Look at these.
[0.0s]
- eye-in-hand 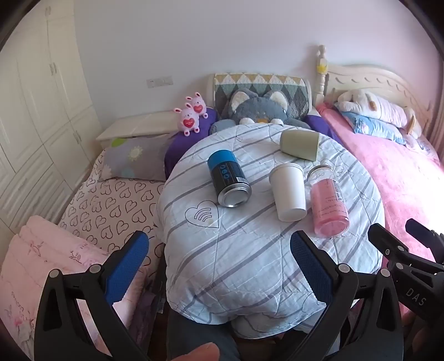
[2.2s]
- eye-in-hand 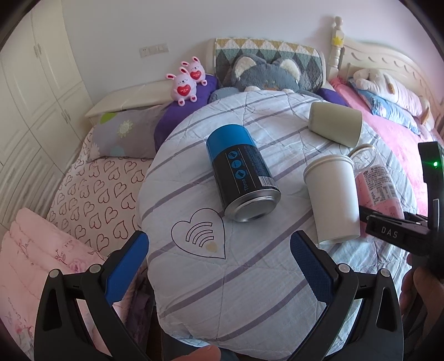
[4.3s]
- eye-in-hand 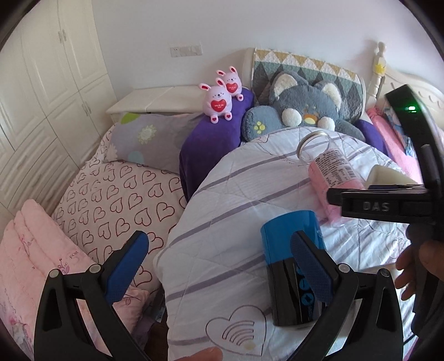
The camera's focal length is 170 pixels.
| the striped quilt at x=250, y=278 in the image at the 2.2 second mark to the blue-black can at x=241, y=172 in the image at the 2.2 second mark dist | 11.4 cm |
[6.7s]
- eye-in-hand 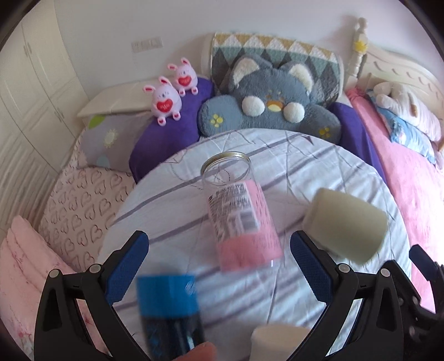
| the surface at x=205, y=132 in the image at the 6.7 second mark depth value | 72.3 cm |
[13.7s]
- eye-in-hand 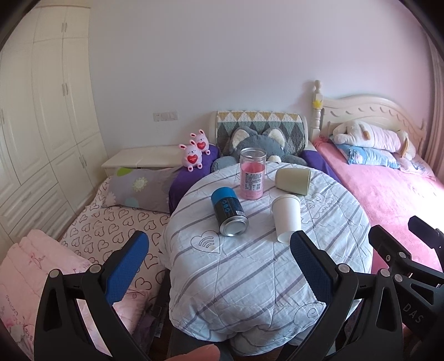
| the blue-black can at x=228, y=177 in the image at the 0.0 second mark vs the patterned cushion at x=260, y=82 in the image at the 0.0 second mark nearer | the blue-black can |
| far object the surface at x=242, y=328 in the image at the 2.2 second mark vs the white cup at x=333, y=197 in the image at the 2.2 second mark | the white cup at x=333, y=197 in the image at the 2.2 second mark |
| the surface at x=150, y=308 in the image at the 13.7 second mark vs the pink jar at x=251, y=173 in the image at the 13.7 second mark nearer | the pink jar at x=251, y=173 in the image at the 13.7 second mark |
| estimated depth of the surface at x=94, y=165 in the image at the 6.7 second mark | 86.6 cm |
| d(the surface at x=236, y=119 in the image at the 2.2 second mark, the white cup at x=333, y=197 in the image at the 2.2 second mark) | 24.2 cm |
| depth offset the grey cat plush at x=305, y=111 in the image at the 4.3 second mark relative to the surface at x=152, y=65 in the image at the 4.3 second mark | -43.6 cm |
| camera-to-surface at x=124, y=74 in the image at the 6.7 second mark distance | 104.4 cm |
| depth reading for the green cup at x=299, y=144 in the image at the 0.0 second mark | 39.6 cm |
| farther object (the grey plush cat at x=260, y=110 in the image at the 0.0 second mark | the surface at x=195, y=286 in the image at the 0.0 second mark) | the grey plush cat at x=260, y=110 in the image at the 0.0 second mark |
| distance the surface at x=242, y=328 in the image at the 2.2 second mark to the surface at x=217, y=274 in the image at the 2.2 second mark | 7.0 cm |
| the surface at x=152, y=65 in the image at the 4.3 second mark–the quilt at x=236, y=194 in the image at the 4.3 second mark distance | 145.4 cm |
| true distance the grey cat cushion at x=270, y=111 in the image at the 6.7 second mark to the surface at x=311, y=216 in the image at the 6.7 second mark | 61.4 cm |
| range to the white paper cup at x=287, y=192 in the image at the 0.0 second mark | 28.2 cm |
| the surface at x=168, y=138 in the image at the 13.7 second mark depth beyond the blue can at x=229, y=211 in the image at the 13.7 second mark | 124.0 cm |
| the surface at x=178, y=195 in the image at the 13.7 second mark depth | 83.6 cm |
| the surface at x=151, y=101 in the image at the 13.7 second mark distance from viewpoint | 142.4 cm |
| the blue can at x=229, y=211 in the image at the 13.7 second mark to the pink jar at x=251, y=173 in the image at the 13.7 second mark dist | 12.9 cm |
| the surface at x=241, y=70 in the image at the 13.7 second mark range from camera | 115.4 cm |
